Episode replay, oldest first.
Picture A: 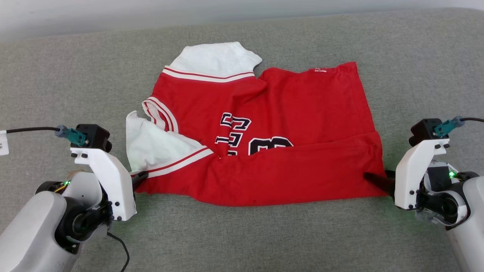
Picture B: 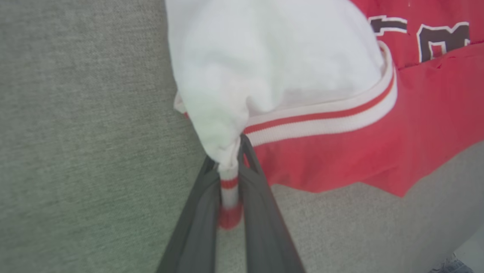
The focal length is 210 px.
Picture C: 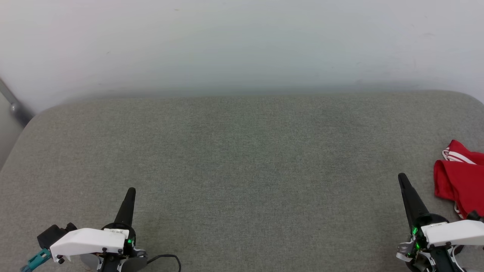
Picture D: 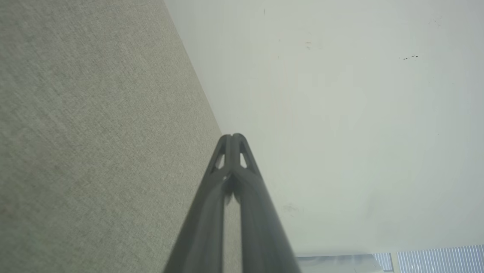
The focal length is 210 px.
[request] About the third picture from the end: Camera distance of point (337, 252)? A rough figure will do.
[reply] 16cm
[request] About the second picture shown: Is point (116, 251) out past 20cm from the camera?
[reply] no
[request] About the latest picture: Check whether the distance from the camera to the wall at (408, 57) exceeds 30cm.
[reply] yes
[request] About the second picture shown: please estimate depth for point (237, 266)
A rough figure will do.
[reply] 13cm
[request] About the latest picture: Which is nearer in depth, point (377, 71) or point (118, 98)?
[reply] point (118, 98)
